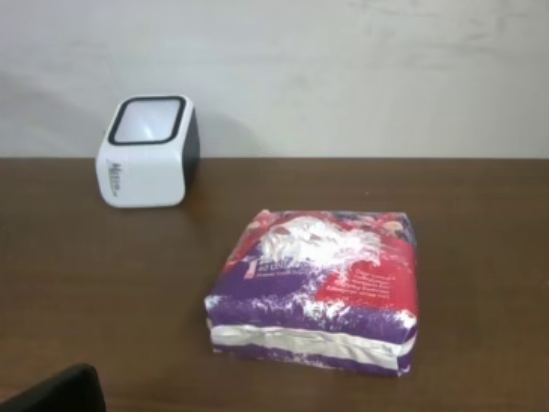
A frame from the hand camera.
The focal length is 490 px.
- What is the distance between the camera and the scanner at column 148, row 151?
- 52.6 cm.
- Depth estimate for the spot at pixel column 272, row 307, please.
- 30.2 cm.
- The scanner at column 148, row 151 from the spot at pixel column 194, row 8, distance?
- 18.2 cm.
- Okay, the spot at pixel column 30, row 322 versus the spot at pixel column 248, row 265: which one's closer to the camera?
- The spot at pixel column 248, row 265.
